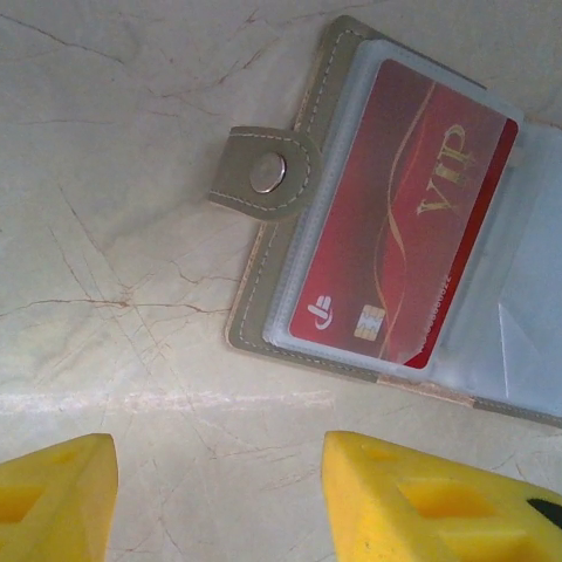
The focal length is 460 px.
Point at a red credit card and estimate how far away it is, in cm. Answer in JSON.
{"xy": [430, 149], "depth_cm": 14.0}
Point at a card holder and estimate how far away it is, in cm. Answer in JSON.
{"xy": [519, 327], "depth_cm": 16.4}
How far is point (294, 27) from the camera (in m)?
0.13
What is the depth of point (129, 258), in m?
0.13
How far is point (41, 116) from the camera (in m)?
0.12
